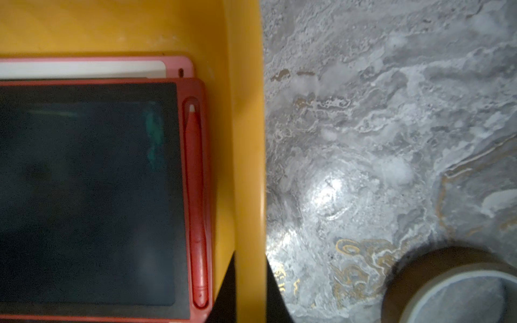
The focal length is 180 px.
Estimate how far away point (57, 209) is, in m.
0.109
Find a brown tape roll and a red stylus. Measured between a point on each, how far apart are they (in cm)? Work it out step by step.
Brown tape roll: at (449, 265), depth ≈ 11.0 cm
Red stylus: at (192, 131), depth ≈ 10.3 cm
Gap in the image plane ≈ 17.1 cm
Depth gap = 11.0 - 10.3 = 0.7 cm
Distance = sqrt(gap in the image plane^2 + depth gap^2) = sqrt(17.1^2 + 0.7^2) = 17.1 cm
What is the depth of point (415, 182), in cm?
11.5
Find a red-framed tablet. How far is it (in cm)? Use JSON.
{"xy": [117, 280], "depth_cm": 11.8}
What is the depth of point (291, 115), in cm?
11.3
